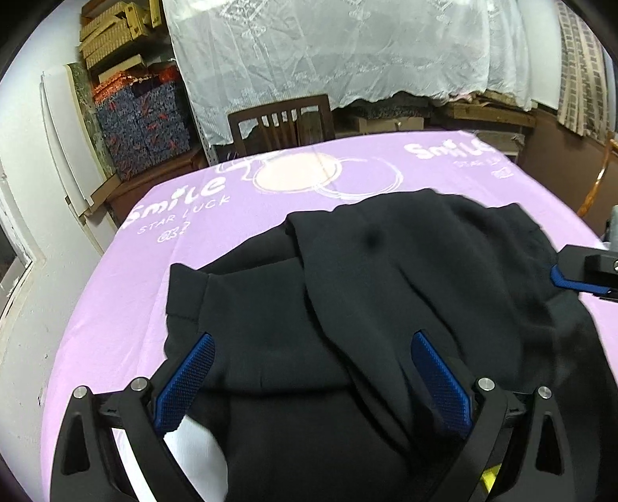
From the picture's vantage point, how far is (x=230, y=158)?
1068 mm

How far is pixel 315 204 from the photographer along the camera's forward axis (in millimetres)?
329

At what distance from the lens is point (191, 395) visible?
0.08 m

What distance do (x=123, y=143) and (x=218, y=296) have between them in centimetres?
135.5

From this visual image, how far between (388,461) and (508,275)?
0.17 meters

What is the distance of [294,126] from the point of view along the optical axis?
0.83 meters

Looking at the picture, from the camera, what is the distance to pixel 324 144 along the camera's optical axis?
50.3cm

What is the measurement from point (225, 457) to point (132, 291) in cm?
24.3

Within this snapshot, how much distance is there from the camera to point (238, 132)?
0.70m

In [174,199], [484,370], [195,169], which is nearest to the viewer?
[484,370]

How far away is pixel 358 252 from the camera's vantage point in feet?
0.57

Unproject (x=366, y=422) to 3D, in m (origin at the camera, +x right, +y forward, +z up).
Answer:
(0.033, 0.112, -0.100)

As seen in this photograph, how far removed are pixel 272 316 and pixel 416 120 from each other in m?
1.25

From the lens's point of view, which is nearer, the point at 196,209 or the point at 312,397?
the point at 312,397

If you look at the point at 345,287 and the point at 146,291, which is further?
the point at 146,291

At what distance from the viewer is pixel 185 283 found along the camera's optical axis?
0.613 ft

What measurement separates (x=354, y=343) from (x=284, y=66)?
1.02 metres

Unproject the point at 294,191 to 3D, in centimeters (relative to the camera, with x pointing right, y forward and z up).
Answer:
(-2.2, 36.5, 9.2)

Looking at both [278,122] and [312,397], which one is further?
[278,122]

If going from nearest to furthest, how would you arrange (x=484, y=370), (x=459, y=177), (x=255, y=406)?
(x=484, y=370)
(x=255, y=406)
(x=459, y=177)

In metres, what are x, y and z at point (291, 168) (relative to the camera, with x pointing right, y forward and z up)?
(-0.033, 0.432, 0.154)

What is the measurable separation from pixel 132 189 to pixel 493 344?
1.38 meters

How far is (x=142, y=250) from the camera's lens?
31.8 cm
